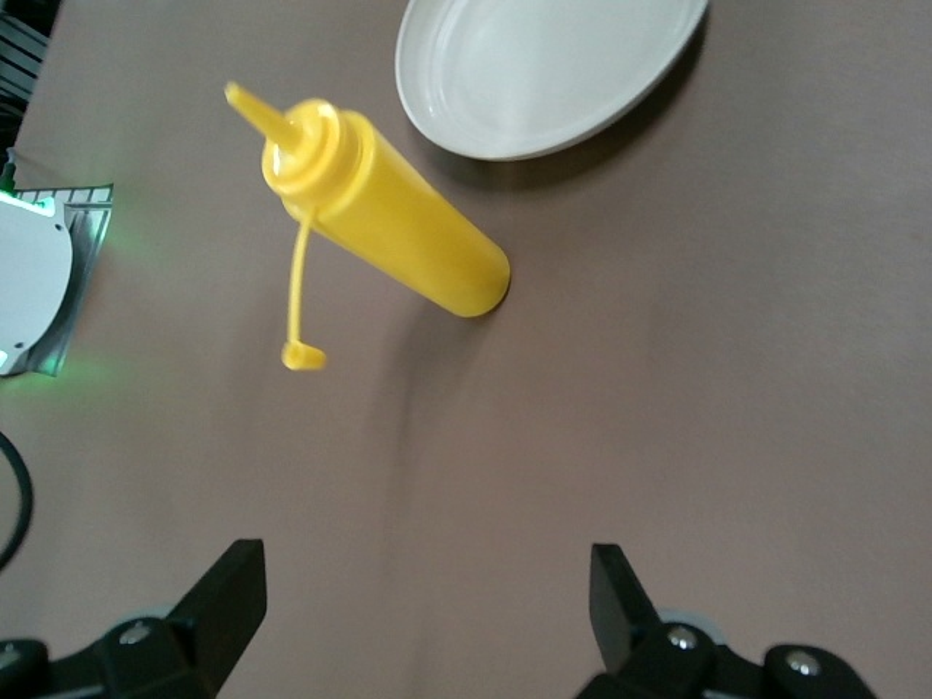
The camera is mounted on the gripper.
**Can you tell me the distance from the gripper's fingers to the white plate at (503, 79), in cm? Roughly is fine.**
30

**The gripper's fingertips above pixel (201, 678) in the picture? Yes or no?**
Yes

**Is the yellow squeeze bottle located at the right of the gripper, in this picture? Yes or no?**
No

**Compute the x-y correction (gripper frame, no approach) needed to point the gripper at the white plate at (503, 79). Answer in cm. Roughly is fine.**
3 to the right / 21 up

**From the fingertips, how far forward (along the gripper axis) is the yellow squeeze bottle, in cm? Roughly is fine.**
6

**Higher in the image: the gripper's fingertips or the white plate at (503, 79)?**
The white plate at (503, 79)

